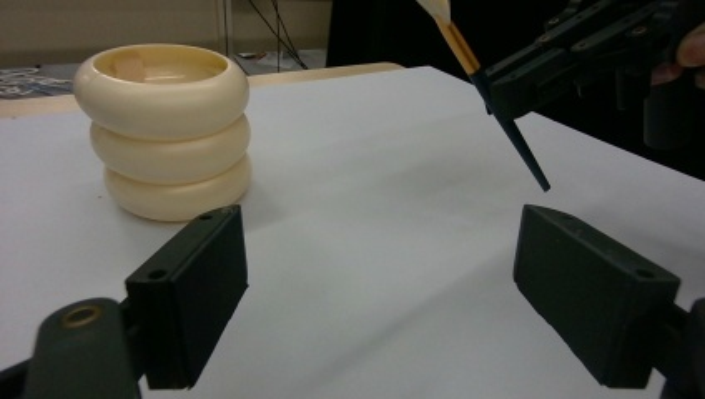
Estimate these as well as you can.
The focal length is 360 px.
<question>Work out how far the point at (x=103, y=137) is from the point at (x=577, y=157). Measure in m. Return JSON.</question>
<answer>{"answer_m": 0.485}</answer>
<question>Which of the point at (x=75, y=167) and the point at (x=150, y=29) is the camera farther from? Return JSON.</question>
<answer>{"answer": "point at (x=150, y=29)"}</answer>
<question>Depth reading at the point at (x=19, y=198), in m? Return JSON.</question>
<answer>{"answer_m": 0.251}</answer>
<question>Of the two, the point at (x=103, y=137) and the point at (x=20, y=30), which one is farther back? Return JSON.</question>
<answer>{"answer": "point at (x=20, y=30)"}</answer>
